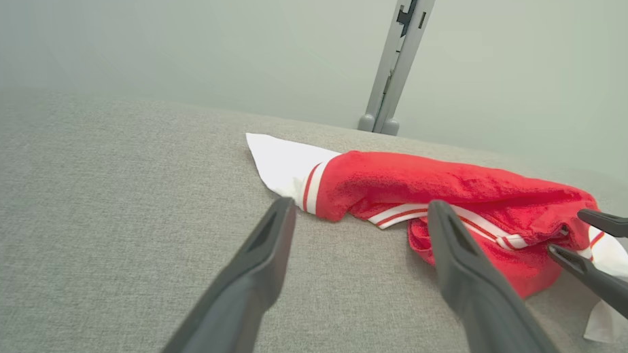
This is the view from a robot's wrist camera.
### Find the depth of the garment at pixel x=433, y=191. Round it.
0.28 m

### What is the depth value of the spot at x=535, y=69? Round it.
0.80 m

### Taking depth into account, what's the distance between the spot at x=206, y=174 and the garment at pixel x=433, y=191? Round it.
0.21 m

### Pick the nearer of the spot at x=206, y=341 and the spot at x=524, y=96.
the spot at x=206, y=341

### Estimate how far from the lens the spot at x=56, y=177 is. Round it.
0.29 m

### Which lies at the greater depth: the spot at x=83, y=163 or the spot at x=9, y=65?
the spot at x=9, y=65

